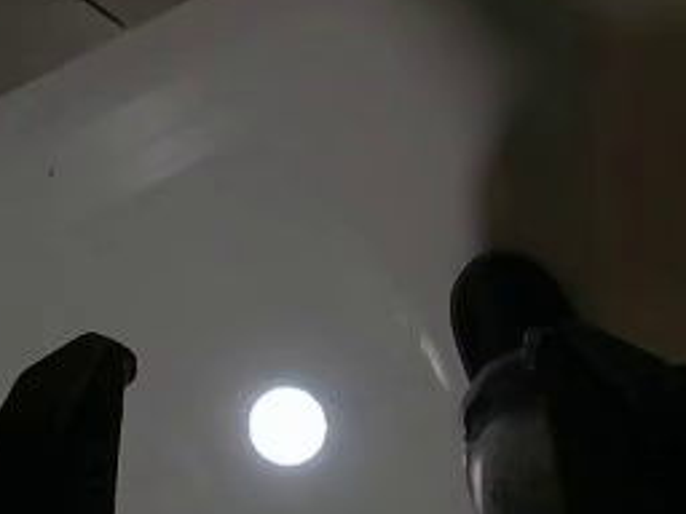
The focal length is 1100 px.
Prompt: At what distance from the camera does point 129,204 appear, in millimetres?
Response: 666 millimetres

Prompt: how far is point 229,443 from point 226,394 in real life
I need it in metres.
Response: 0.031 metres

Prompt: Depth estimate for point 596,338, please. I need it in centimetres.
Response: 10.2 centimetres

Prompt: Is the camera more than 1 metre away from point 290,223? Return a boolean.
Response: False

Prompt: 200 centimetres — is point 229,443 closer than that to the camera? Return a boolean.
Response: True

